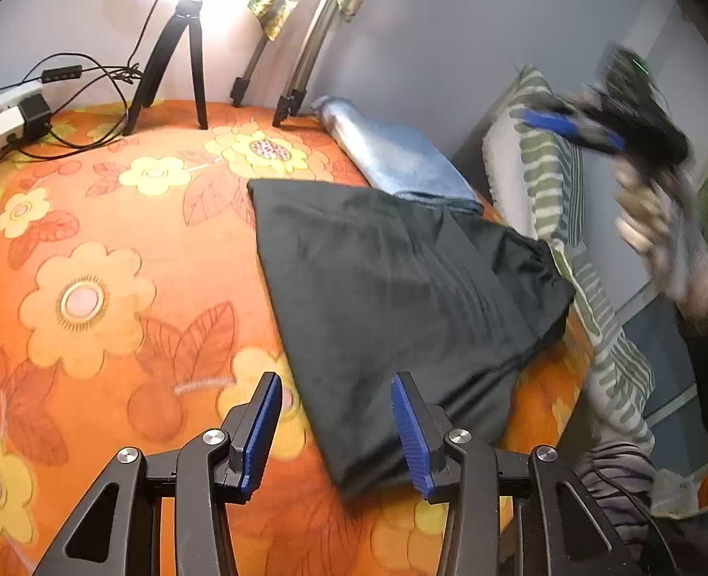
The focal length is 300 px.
What margin of depth does pixel (x=303, y=236) have over pixel (x=177, y=298) (metres)? -> Estimated 0.064 meters.
how much farther is pixel (x=371, y=161) compared to pixel (x=525, y=315)
In metres, please. -> Something like 0.063 meters.
Camera distance of pixel (x=247, y=464) (metres)? -> About 0.065 meters from the camera.
Report the depth value at pixel (x=129, y=195). In metres, please. -> Close to 0.198 meters.
If I'm looking through this camera, how far away is pixel (x=436, y=417) (metres)? -> Around 0.085 meters.
Measure pixel (x=436, y=417) to pixel (x=247, y=464), straight line. In metres, please. -> Best guess: 0.057 meters.
How far apart, point to point, are pixel (x=129, y=195) and pixel (x=303, y=236) (metres)? -> Roughly 0.163 meters in a straight line.
